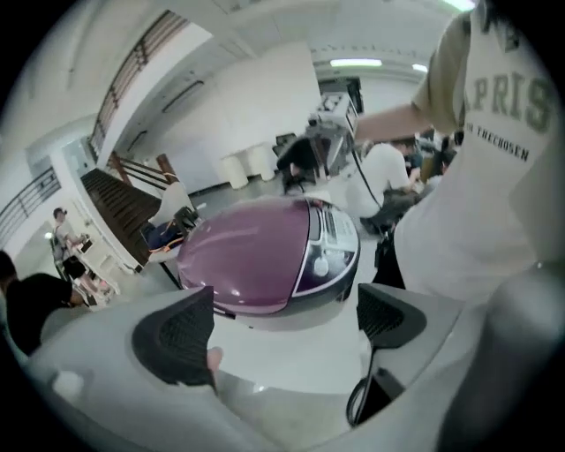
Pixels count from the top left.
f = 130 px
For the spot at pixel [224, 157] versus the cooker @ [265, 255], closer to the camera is the cooker @ [265, 255].
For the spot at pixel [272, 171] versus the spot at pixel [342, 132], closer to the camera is the spot at pixel [342, 132].
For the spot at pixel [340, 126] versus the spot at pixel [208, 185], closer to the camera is the spot at pixel [340, 126].
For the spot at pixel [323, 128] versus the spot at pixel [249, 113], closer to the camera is the spot at pixel [323, 128].
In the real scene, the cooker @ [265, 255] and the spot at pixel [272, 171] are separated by 283 cm, point to point.
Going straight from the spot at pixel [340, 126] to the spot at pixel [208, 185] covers 404 cm.
